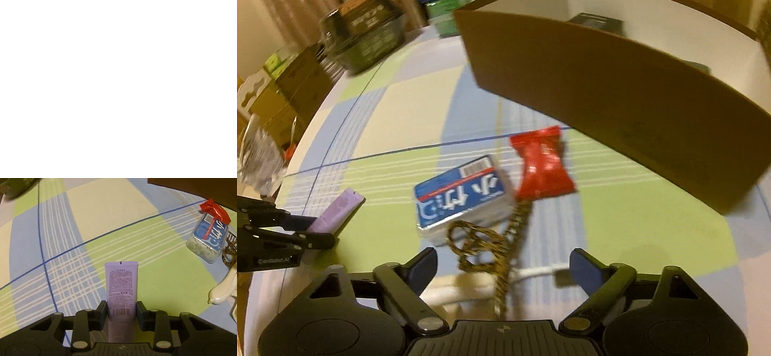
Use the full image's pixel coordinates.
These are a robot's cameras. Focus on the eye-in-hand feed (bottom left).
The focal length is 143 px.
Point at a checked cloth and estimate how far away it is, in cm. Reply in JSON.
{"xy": [106, 211], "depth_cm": 24.3}
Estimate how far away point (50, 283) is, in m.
0.191
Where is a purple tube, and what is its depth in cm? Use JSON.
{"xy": [121, 285], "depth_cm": 12.8}
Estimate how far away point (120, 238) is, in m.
0.219
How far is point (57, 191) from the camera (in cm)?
27.8
